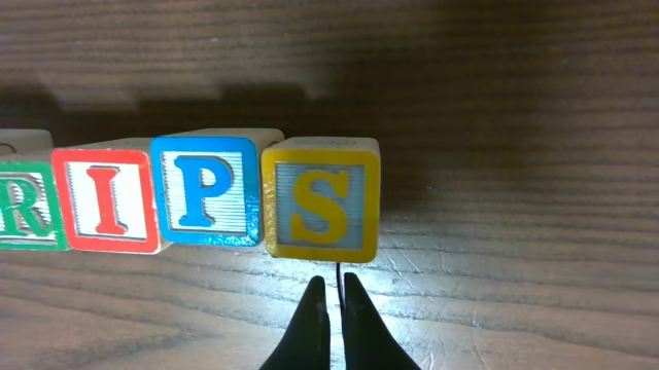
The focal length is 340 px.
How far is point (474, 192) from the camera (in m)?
0.11
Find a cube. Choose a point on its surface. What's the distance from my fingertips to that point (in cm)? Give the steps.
Where the fingertips would meet: at (325, 306), depth ≈ 9.5 cm
Cube: at (321, 170), depth ≈ 8.3 cm
Ahead = object depth - fingertip depth = 8.3 - 9.5 = -1.2 cm
Right of the fingertips ≈ -0.1 cm
Down from the fingertips ≈ -3.8 cm
Total distance = √(ahead² + right² + down²) = √((-1.2)² + (-0.1)² + (-3.8)²) = 4.0 cm
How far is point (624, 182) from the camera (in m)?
0.10
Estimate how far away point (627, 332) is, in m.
0.11
